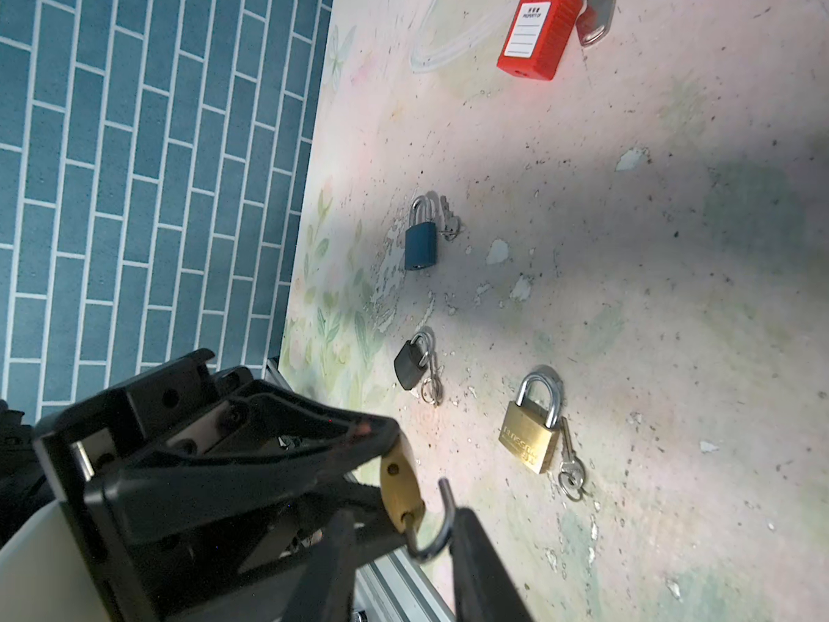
Query: Please state whether the red plastic-bodied padlock at [551, 6] is down or up from the silver key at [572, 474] in the image frame.
Result: up
Query: Benchmarked against the dark blue padlock at [421, 233], is the gold lock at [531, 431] farther or closer from the viewer's standpoint?
Result: closer
Query: Moving the silver key horizontally to reach the dark blue padlock at [421, 233]: right or left?
Result: left
Query: In this wrist-camera image, is the dark blue padlock at [421, 233] farther from the camera than the silver key or closer to it?
Result: farther
